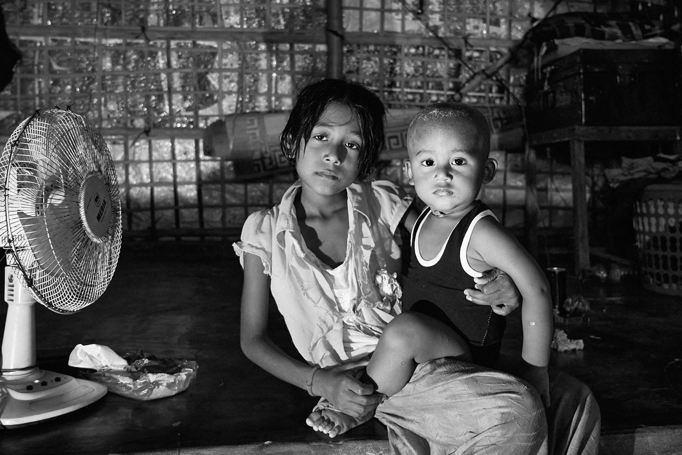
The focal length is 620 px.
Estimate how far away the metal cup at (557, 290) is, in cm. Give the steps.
Endpoints: (559, 267), (560, 313)
Physical size: about 21.5 cm
Apparent size = sqrt((560 - 559)^2 + (313 - 267)^2) = 46 px
Distance = focal length * physical size / apparent size = 620 * 21.5 / 46 = 289.8 cm
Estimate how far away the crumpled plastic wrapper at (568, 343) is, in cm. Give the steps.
Endpoints: (551, 342), (584, 342)
Physical size: about 13.2 cm
Apparent size = 584 - 551 = 33 px
Distance = focal length * physical size / apparent size = 620 * 13.2 / 33 = 248.0 cm
